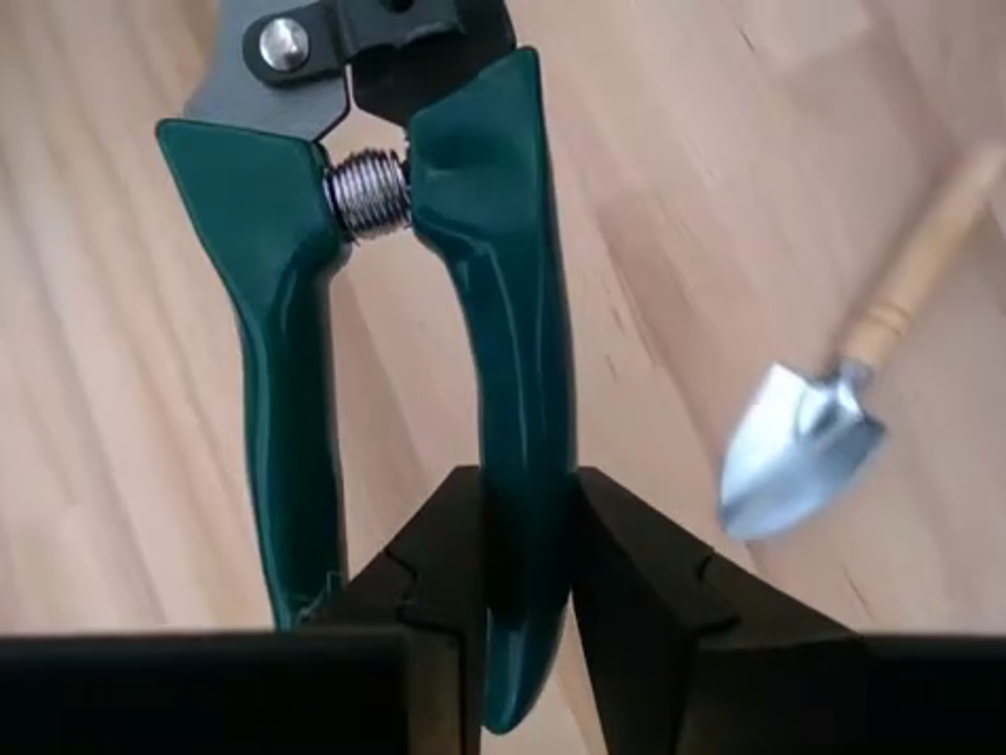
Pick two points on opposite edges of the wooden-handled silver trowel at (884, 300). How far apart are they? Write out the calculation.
Real span: about 17.3 cm
Opposite edges: (749, 538), (962, 165)
Span in the image = sqrt((962 - 749)^2 + (538 - 165)^2) = 430 px
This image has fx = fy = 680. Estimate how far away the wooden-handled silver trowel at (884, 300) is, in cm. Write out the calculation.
Distance = focal length * real span / span in the image = 680 * 17.3 / 430 = 27.4 cm
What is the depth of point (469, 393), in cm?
29.8
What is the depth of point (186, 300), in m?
0.324
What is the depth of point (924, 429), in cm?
26.6
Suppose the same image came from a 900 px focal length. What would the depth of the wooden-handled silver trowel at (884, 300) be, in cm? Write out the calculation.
Distance = focal length * real span / span in the image = 900 * 17.3 / 430 = 36.2 cm
